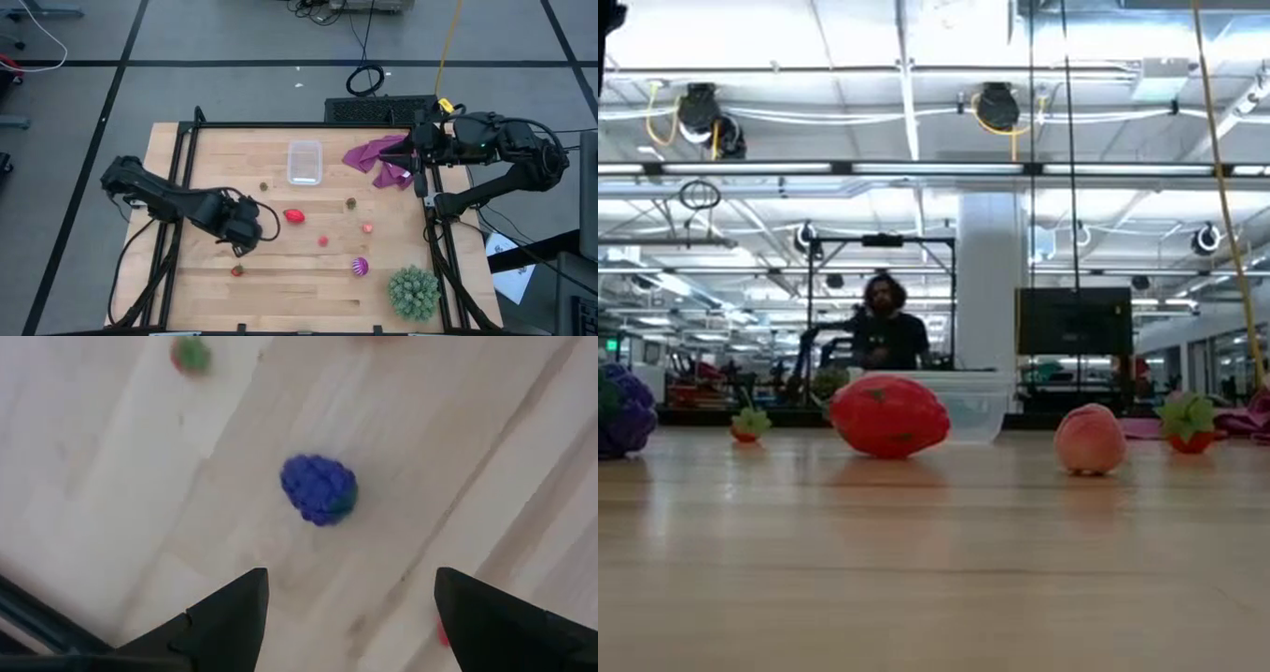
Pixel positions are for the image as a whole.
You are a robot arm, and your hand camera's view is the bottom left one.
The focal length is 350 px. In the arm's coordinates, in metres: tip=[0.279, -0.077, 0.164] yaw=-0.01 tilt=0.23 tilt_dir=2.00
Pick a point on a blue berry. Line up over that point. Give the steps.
Blue berry: pixel (318, 489)
Where the gripper would land: (357, 519)
Error right in the picture ≈ -0.027 m
Error up in the picture ≈ 0.025 m
Picture right, in the arm's axes = (cos(yaw), sin(yaw)) = (cos(-0.01), sin(-0.01)) = (1.000, -0.010)
Picture up, in the arm's axes = (-sin(yaw), cos(yaw)) = (0.010, 1.000)
Move = error right × picture right + error up × picture up = -0.027 × (1.000, -0.010) + 0.025 × (0.010, 1.000) = (-0.027, 0.025) m
Target = tip + move = (0.279, -0.077) + (-0.027, 0.025) = (0.252, -0.052) m
Length of the move = √((-0.027)² + 0.025²) = 0.037 m
Lined up before the move (within 0.02 m)? 0.037 ≥ 0.02, so no
